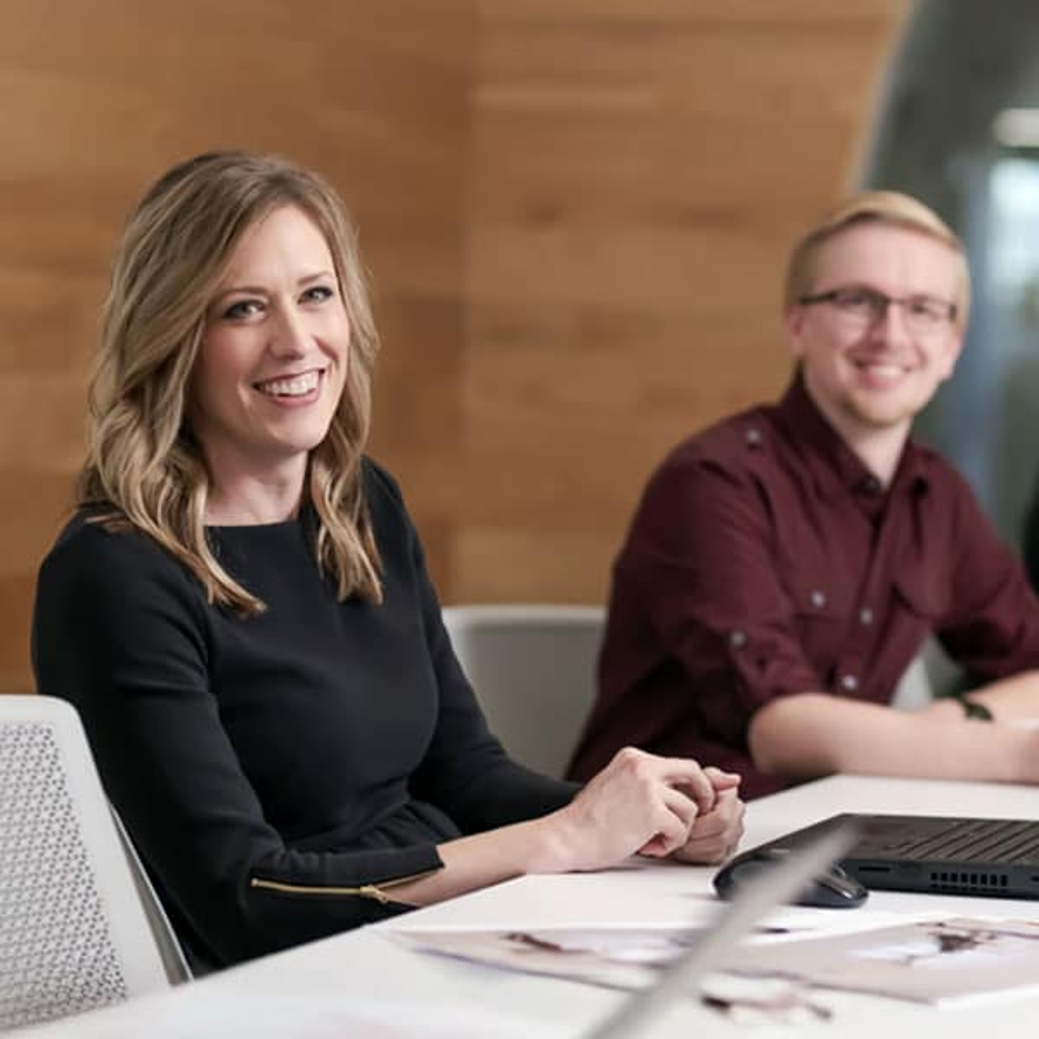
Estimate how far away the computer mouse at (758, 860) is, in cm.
209.8
